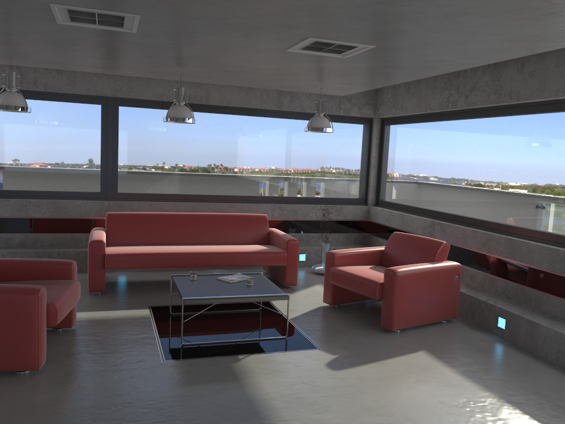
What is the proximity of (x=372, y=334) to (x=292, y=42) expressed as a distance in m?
2.93

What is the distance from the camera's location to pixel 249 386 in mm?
3995

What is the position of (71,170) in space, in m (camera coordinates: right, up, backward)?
(-3.04, 0.59, -7.64)

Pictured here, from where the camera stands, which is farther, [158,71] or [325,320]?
[158,71]

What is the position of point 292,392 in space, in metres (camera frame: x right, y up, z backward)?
(0.08, -1.34, -3.92)

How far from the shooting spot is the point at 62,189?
25.0 ft

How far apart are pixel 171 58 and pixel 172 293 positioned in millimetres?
2825

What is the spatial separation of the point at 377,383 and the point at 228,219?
3.87 meters

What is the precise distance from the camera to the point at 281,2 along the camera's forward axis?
122 inches

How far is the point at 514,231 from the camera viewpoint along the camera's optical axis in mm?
5967

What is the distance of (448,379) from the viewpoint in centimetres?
428

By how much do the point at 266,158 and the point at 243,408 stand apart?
5352 mm

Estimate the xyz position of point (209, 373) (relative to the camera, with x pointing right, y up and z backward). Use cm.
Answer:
(-58, -128, -419)

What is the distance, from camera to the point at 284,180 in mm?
8657

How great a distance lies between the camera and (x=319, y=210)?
28.7 feet

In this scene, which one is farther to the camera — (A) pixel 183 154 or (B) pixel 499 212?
(A) pixel 183 154

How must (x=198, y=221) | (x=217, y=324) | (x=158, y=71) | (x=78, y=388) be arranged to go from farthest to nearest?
(x=198, y=221) > (x=158, y=71) > (x=217, y=324) > (x=78, y=388)

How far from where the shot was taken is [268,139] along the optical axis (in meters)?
8.49

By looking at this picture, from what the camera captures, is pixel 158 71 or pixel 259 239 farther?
pixel 259 239

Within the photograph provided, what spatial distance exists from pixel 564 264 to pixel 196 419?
3.82m

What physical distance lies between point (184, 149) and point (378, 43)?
463 cm

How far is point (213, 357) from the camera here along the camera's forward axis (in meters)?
4.54

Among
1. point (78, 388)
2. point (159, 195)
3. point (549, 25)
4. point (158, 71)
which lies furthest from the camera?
point (159, 195)
